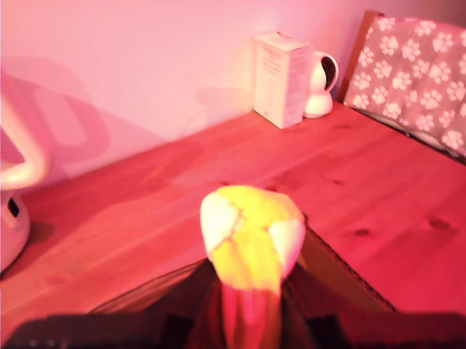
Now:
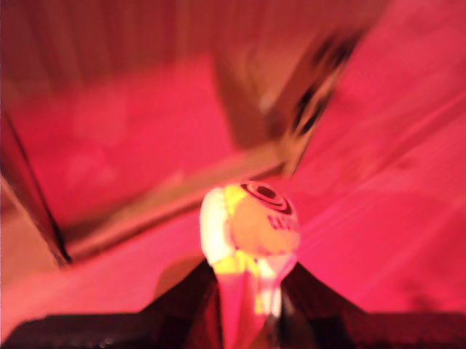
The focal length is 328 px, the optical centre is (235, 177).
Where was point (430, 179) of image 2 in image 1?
out of view
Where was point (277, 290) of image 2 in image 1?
moved
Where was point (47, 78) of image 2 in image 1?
out of view
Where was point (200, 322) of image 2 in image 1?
on the gripper
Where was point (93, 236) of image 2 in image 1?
out of view
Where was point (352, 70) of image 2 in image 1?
[389, 295]
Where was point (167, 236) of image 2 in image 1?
out of view
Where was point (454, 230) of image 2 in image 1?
out of view
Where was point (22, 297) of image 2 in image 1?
out of view
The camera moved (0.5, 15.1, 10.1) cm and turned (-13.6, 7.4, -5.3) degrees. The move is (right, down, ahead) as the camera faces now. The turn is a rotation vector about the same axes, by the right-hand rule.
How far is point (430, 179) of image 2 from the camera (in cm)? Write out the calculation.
Match in image 1: out of view, so can't triangulate
Depth by eye ~ 24.4 cm
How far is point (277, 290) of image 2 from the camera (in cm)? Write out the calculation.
Match in image 1: it moved, so can't triangulate
Depth by eye ~ 9.2 cm
